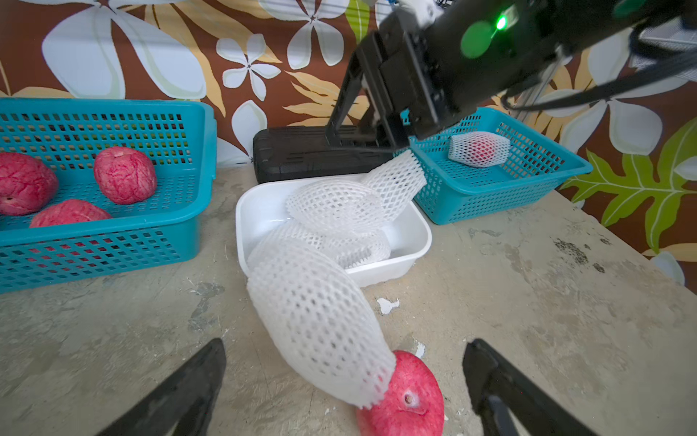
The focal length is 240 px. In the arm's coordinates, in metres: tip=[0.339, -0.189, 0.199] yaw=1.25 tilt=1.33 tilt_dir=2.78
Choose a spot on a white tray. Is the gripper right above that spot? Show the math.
White tray: at (260, 212)
Going straight down, the gripper lands: below the image
Offset right in the image ~ -0.104 m
Offset up in the image ~ 0.231 m
Image right, in the arm's axes = (cos(yaw), sin(yaw)) = (cos(1.25), sin(1.25)) = (0.315, 0.949)
Image up, in the arm's axes = (-sin(yaw), cos(yaw)) = (-0.949, 0.315)
Move = offset right * image right + offset up * image up = -0.104 * (0.315, 0.949) + 0.231 * (-0.949, 0.315) = (-0.252, -0.026) m
Target = tip + move = (0.339, -0.189) + (-0.252, -0.026) = (0.087, -0.215) m
Length of the move = sqrt((-0.252)**2 + (-0.026)**2) = 0.253 m
Lined up (within 0.02 m)? 0.253 >= 0.02, so no
